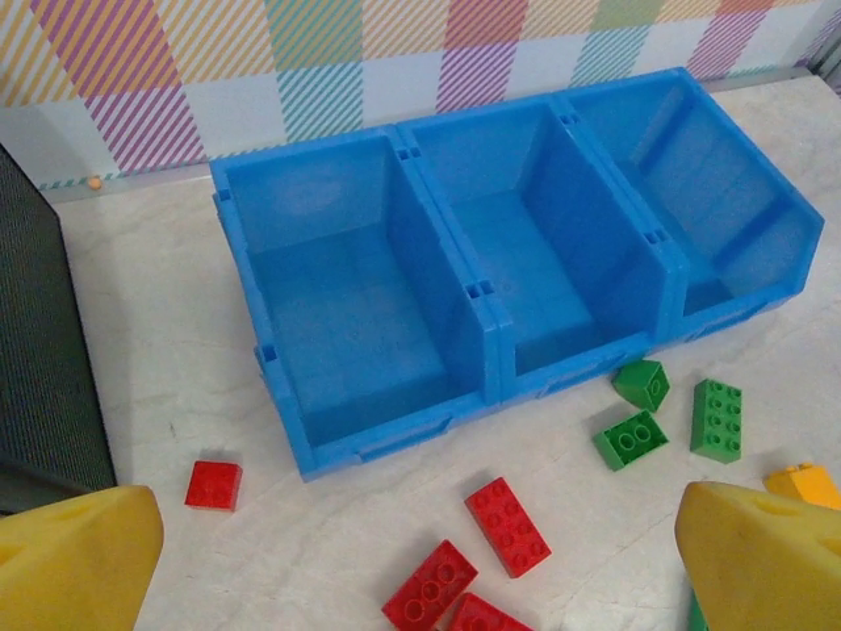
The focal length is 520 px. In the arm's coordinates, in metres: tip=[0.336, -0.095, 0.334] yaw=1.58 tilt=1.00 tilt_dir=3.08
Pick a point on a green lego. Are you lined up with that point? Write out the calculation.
Green lego: pixel (716, 417)
Going straight down, the gripper lands at: (371, 599)
Offset right in the image: about 0.282 m
Offset up in the image: about 0.130 m
Image right, in the arm's axes = (cos(yaw), sin(yaw)) = (cos(1.58), sin(1.58)) = (-0.009, 1.000)
Image up, in the arm's axes = (-sin(yaw), cos(yaw)) = (-1.000, -0.009)
Move = offset right * image right + offset up * image up = 0.282 * (-0.009, 1.000) + 0.130 * (-1.000, -0.009) = (-0.133, 0.281) m
Target = tip + move = (0.336, -0.095) + (-0.133, 0.281) = (0.203, 0.186) m
Length of the move = sqrt((-0.133)^2 + 0.281^2) = 0.311 m
Lined up (within 0.02 m)? 0.311 >= 0.02, so no
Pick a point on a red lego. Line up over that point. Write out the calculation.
Red lego: pixel (509, 531)
Going straight down, the gripper lands at: (371, 599)
Offset right in the image: about 0.098 m
Offset up in the image: about 0.042 m
Image right, in the arm's axes = (cos(yaw), sin(yaw)) = (cos(1.58), sin(1.58)) = (-0.009, 1.000)
Image up, in the arm's axes = (-sin(yaw), cos(yaw)) = (-1.000, -0.009)
Move = offset right * image right + offset up * image up = 0.098 * (-0.009, 1.000) + 0.042 * (-1.000, -0.009) = (-0.043, 0.098) m
Target = tip + move = (0.336, -0.095) + (-0.043, 0.098) = (0.293, 0.003) m
Length of the move = sqrt((-0.043)^2 + 0.098^2) = 0.107 m
Lined up already (within 0.02 m)? 0.107 >= 0.02, so no
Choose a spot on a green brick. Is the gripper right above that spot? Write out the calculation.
Green brick: pixel (640, 381)
Going straight down, the gripper lands at: (371, 599)
Offset right in the image: about 0.219 m
Offset up in the image: about 0.158 m
Image right, in the arm's axes = (cos(yaw), sin(yaw)) = (cos(1.58), sin(1.58)) = (-0.009, 1.000)
Image up, in the arm's axes = (-sin(yaw), cos(yaw)) = (-1.000, -0.009)
Move = offset right * image right + offset up * image up = 0.219 * (-0.009, 1.000) + 0.158 * (-1.000, -0.009) = (-0.160, 0.218) m
Target = tip + move = (0.336, -0.095) + (-0.160, 0.218) = (0.176, 0.123) m
Length of the move = sqrt((-0.160)^2 + 0.218^2) = 0.270 m
Lined up (within 0.02 m)? 0.270 >= 0.02, so no
